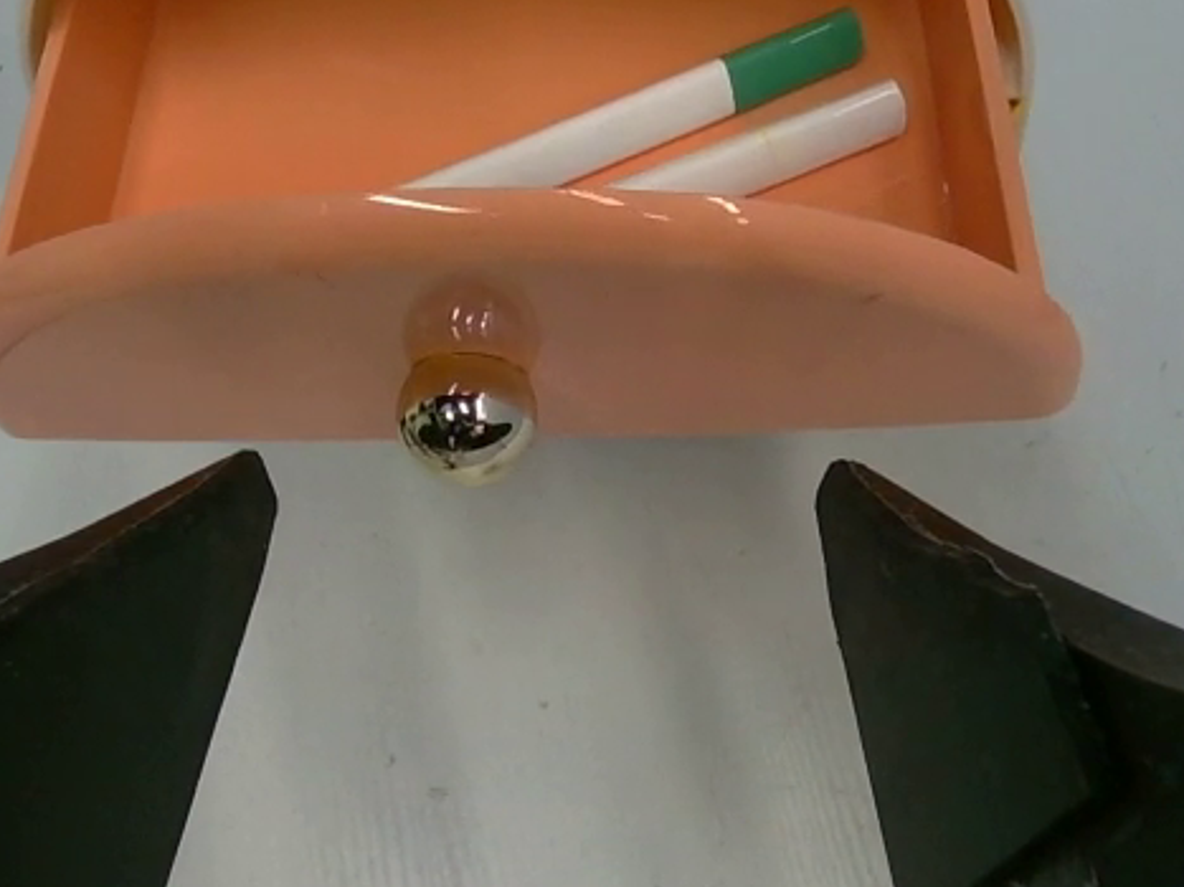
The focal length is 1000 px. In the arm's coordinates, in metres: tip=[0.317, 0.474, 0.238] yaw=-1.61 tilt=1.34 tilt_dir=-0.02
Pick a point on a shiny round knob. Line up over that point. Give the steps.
Shiny round knob: pixel (467, 414)
Where the gripper would land: (619, 687)
Offset right in the image: about -0.012 m
Offset up in the image: about 0.012 m
Image right, in the arm's axes = (cos(yaw), sin(yaw)) = (cos(-1.61), sin(-1.61)) = (-0.039, -0.999)
Image up, in the arm's axes = (-sin(yaw), cos(yaw)) = (0.999, -0.039)
Move = offset right * image right + offset up * image up = -0.012 * (-0.039, -0.999) + 0.012 * (0.999, -0.039) = (0.012, 0.012) m
Target = tip + move = (0.317, 0.474) + (0.012, 0.012) = (0.329, 0.486) m
Distance to move = sqrt(0.012^2 + 0.012^2) = 0.017 m
Lined up before the move (within 0.02 m)? 0.017 < 0.02, so yes
